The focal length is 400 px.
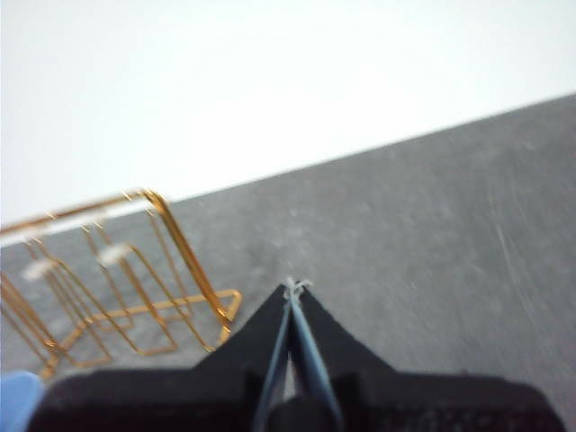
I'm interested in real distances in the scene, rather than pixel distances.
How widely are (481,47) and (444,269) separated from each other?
0.458m

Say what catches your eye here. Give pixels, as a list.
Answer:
- cup rack (135, 270)

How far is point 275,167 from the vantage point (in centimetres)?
80.8

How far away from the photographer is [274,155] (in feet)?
2.612

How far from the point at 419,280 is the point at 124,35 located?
0.635m

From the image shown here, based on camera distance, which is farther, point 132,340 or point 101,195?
point 101,195

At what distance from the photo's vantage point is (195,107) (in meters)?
0.761

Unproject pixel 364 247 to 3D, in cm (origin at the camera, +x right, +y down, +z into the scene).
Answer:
(8.5, 4.0, 49.6)

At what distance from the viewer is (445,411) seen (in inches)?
2.11

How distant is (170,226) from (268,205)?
1.029 feet

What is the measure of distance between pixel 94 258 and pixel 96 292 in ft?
0.444

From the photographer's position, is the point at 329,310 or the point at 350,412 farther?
the point at 329,310

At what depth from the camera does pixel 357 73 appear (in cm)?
71.6

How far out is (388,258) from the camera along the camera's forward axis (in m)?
0.460

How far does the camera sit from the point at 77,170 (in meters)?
0.835

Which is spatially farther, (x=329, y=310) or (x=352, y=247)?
(x=352, y=247)

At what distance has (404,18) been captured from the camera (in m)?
0.671

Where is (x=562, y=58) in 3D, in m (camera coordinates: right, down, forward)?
(0.448, -0.262, 0.681)
